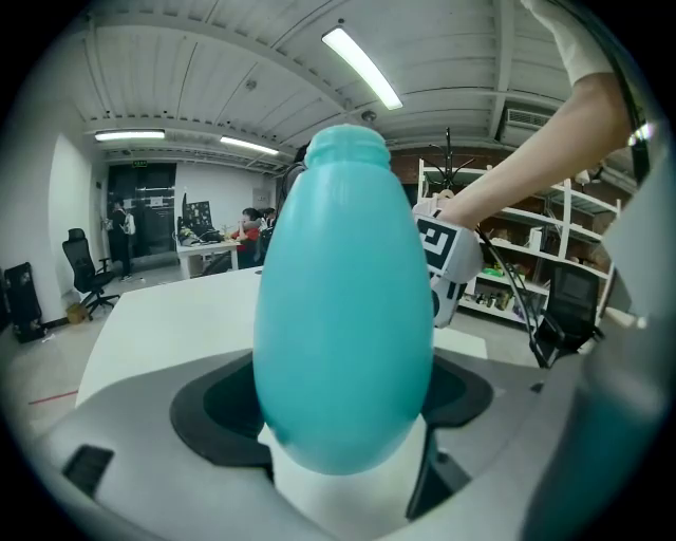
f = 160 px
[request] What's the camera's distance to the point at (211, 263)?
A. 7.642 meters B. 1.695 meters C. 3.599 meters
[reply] B. 1.695 meters
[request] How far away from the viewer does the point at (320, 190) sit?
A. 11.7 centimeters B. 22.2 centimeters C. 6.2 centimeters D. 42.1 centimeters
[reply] C. 6.2 centimeters
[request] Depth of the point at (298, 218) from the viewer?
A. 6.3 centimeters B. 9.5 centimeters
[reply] A. 6.3 centimeters
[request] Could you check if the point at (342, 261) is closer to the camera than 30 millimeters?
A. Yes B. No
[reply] B. No
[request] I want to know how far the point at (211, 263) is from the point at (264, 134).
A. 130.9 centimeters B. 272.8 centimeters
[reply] B. 272.8 centimeters
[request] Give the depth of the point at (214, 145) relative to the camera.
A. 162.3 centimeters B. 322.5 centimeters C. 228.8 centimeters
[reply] C. 228.8 centimeters
